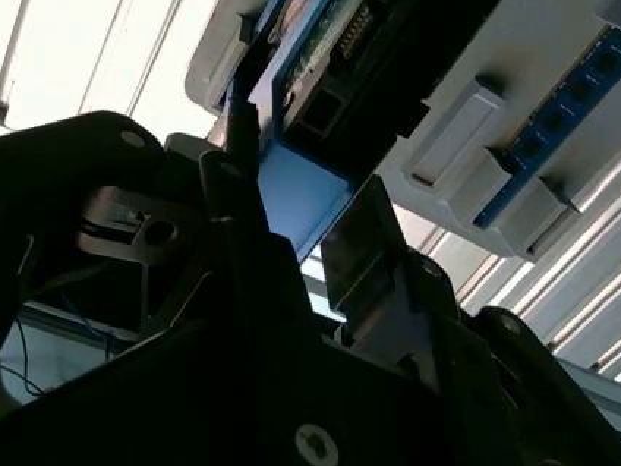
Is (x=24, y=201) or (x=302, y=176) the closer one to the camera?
(x=24, y=201)

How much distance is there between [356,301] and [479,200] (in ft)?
0.60

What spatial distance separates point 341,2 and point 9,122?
21.6cm

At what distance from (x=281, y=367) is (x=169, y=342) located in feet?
0.05

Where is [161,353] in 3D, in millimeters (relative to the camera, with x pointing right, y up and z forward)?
(-19, -16, 75)

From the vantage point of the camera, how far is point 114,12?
0.821 feet

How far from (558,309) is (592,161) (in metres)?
0.10

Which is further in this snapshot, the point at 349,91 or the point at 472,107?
the point at 472,107

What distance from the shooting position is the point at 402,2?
112 mm

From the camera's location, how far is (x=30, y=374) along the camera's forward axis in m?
1.29

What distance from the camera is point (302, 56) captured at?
0.14 m

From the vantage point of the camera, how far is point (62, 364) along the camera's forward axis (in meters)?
1.28

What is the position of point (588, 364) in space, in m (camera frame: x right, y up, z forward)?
(0.180, -0.085, 0.400)

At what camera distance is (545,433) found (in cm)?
10.1

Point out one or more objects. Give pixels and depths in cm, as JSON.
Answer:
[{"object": "rack", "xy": [532, 46], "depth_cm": 26.9}, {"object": "disk", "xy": [374, 5], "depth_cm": 11.4}]

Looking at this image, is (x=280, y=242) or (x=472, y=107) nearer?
(x=280, y=242)

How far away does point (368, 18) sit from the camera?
0.12 metres

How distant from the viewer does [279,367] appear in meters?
0.07
